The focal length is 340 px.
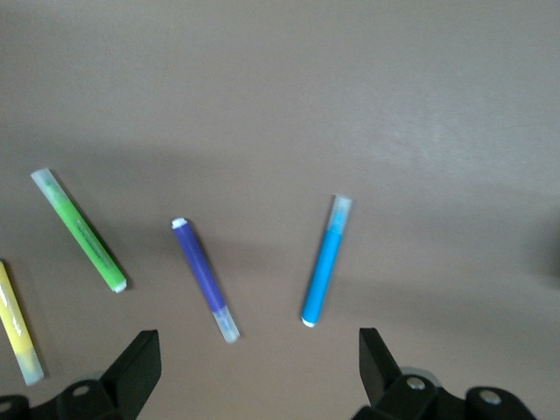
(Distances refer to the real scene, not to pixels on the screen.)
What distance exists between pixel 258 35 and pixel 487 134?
0.748ft

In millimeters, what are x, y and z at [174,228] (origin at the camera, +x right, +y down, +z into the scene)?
(-99, 16, 311)

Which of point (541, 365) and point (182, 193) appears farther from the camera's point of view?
point (541, 365)

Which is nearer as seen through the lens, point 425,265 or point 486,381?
point 425,265

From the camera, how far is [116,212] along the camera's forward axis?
32.0 centimetres

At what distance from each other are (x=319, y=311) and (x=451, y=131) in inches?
8.34

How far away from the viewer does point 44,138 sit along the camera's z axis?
0.306 m

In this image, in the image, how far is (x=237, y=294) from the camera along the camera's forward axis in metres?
0.338

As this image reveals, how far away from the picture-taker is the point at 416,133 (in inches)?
12.26

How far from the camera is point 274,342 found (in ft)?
1.144

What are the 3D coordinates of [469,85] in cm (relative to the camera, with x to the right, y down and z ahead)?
(17.0, -11.4, 30.4)

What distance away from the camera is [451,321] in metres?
0.348

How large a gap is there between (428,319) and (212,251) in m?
0.231

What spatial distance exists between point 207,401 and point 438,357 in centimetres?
25.0

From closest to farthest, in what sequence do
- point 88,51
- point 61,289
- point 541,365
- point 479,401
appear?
point 479,401 < point 88,51 < point 61,289 < point 541,365

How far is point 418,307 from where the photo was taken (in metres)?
0.344

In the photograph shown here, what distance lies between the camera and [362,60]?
0.299m
